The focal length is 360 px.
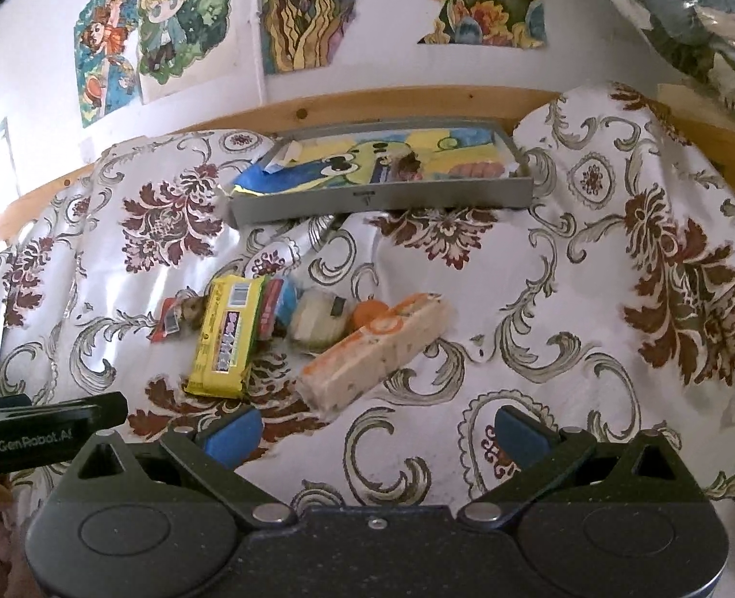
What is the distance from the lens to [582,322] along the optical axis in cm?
24.3

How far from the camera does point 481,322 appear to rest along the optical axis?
0.292 meters

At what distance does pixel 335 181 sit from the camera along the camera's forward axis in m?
0.465

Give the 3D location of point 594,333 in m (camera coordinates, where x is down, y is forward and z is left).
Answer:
(0.023, 0.227, -0.168)

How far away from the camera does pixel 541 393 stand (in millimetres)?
203

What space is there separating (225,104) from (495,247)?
61.0 centimetres

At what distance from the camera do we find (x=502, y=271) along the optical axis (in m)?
0.313

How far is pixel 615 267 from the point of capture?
0.259m

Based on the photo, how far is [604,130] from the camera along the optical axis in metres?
0.313

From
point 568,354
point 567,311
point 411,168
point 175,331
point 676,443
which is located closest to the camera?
point 676,443

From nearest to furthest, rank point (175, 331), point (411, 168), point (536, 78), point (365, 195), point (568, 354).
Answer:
point (568, 354) < point (175, 331) < point (365, 195) < point (411, 168) < point (536, 78)

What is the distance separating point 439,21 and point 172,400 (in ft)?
2.244

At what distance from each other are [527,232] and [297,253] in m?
0.236

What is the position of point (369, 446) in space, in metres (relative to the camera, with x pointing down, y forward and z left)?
(0.081, 0.188, -0.001)

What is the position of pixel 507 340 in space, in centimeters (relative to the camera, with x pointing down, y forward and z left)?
(3.1, 26.2, -10.7)

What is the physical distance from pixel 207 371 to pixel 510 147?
44.7cm

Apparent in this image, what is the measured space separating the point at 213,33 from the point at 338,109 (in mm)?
344

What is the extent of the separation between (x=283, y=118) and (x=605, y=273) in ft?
1.793

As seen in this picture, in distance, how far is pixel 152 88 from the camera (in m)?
0.595

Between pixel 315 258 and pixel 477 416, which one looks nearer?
pixel 477 416

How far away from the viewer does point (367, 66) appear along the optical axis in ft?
1.833

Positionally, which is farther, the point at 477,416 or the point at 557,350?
the point at 557,350
